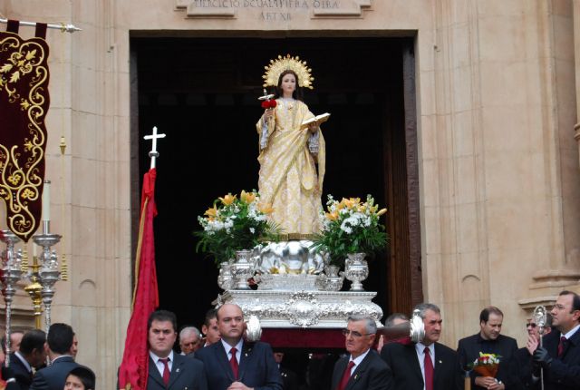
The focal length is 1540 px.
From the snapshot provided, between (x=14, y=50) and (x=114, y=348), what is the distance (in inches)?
181

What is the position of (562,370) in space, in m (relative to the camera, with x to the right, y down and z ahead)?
(2.25, 1.45, 12.69)

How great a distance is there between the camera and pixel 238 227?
16.3m

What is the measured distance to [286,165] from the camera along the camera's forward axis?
17.5 meters

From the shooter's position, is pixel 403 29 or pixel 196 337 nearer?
pixel 196 337

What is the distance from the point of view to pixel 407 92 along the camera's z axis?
63.9ft

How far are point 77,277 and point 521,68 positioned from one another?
5948 mm

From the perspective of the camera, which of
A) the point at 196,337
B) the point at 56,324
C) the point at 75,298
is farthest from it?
the point at 75,298

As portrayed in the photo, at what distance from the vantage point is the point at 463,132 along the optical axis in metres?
18.9

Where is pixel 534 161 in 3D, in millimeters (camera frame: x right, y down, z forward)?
(2957, -400, 18609)

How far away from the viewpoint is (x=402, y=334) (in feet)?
44.7

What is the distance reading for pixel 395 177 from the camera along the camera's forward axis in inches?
851

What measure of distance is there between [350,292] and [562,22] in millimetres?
4972

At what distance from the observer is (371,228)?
16.3 metres

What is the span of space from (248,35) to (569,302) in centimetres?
758

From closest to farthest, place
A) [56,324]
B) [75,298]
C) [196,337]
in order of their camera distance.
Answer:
1. [56,324]
2. [196,337]
3. [75,298]

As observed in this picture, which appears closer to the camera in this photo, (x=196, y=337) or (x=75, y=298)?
(x=196, y=337)

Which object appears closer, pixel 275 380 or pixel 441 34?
pixel 275 380

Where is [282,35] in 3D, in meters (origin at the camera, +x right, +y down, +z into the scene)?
(-0.10, -2.01, 19.45)

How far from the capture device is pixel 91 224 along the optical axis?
18484 mm

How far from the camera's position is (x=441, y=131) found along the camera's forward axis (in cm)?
1908

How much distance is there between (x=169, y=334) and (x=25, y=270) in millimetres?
2801

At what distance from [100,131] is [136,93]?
0.74 meters
